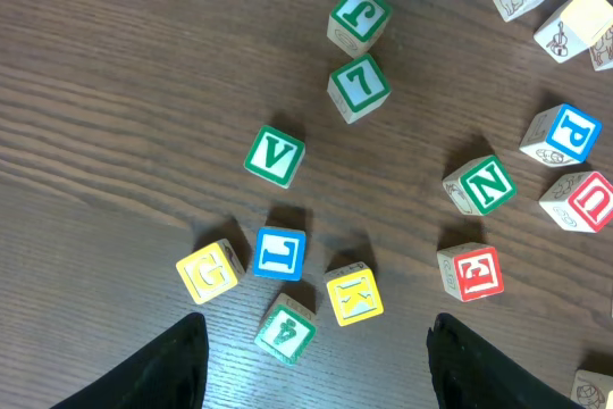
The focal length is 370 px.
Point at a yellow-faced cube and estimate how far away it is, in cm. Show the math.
Pixel: (211, 268)
Edge pixels: (199, 250), (223, 292)
Apparent span = √((223 - 199)² + (292 - 250)²) = 48 px
Real span ≈ 3.0 cm
Distance from the camera = focal length · real span / apparent span = 370 · 3.0 / 48 = 23.1 cm
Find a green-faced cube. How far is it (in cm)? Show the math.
Pixel: (480, 188)
Edge pixels: (455, 203), (505, 170)
Apparent span = √((505 - 455)² + (203 - 170)²) = 60 px
Real span ≈ 3.8 cm
Distance from the camera = focal length · real span / apparent span = 370 · 3.8 / 60 = 23.4 cm
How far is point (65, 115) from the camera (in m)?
0.26
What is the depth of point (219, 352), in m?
0.26
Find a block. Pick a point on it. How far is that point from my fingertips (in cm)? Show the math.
Where the fingertips would meet: at (312, 335), depth ≈ 9.5 cm
Block: at (360, 90), depth ≈ 23.5 cm
Ahead = object depth - fingertip depth = 23.5 - 9.5 = 14.0 cm
Right of the fingertips ≈ 2.9 cm
Down from the fingertips ≈ -10.7 cm
Distance = √(ahead² + right² + down²) = √(14.0² + 2.9² + (-10.7)²) = 17.9 cm
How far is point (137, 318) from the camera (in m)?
0.26
